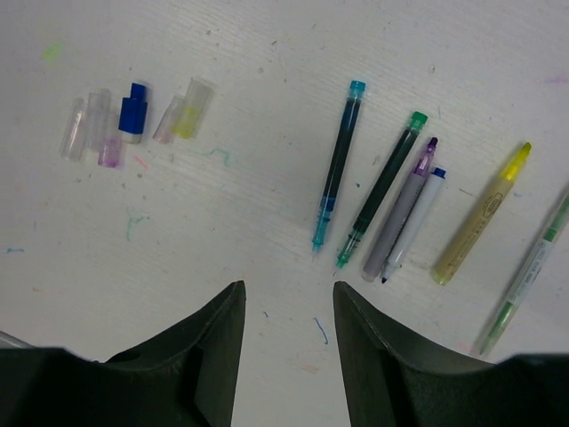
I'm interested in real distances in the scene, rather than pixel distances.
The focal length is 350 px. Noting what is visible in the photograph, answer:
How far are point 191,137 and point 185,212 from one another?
0.055 m

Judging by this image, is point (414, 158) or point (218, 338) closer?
point (218, 338)

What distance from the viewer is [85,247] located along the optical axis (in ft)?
0.909

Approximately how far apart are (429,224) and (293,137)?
0.111 metres

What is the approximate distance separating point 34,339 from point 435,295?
340 millimetres

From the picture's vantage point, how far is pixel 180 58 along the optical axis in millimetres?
232

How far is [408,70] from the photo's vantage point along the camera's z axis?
21.8 cm

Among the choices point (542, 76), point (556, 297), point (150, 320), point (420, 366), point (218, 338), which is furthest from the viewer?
point (150, 320)

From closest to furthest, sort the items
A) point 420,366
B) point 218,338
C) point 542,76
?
point 420,366, point 218,338, point 542,76

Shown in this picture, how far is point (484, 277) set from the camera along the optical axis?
244 mm

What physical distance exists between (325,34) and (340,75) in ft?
0.086

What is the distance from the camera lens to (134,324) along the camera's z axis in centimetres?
28.9

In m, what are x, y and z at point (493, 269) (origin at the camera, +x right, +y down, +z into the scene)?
(0.141, 0.035, 0.242)

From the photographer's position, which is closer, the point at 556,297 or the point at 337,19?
the point at 337,19

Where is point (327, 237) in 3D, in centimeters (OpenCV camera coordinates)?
(2.6, 1.3, 25.0)

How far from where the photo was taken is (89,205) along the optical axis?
267 millimetres

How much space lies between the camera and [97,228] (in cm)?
27.1

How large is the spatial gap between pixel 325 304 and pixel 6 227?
26.5 cm

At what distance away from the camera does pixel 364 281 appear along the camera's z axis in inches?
10.04

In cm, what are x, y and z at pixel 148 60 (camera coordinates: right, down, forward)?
(-9.7, -10.7, 23.5)

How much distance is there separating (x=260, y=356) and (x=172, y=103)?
7.97 inches

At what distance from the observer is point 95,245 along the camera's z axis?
27.5cm
